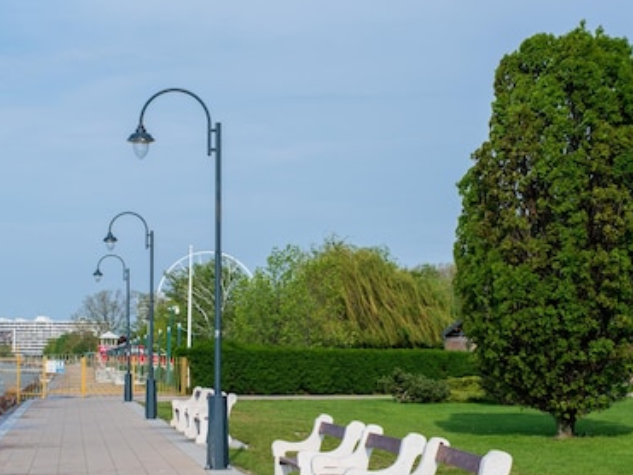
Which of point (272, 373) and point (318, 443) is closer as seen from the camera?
point (318, 443)

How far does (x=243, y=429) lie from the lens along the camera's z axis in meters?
27.3

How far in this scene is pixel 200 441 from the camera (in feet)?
78.0

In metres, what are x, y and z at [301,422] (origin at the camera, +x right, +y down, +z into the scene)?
(-0.37, 4.51, 30.23)

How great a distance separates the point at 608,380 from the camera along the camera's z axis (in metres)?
23.5

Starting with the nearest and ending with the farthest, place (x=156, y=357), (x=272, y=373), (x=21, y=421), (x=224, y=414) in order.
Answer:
(x=224, y=414)
(x=21, y=421)
(x=272, y=373)
(x=156, y=357)

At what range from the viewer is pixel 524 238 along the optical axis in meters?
24.0

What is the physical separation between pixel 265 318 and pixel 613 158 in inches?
1404

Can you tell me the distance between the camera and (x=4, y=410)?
135 feet

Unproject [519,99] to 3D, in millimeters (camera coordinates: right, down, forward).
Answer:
(3910, -2643, 24236)

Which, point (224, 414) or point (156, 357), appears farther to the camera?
point (156, 357)

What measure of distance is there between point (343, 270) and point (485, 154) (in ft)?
122

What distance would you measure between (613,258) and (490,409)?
16.5 meters

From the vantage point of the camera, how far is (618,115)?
23.6 m

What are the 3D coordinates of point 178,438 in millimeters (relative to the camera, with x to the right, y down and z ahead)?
(-2824, 4096, 25302)

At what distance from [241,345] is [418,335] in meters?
13.5

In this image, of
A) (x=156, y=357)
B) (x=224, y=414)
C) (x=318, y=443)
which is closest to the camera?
(x=318, y=443)

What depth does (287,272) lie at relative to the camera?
61928 mm

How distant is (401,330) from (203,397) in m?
36.2

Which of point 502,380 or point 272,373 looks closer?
point 502,380

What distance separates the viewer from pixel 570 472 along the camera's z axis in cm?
1739

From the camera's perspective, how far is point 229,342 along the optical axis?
53.1 metres

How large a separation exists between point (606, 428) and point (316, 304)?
3317 cm
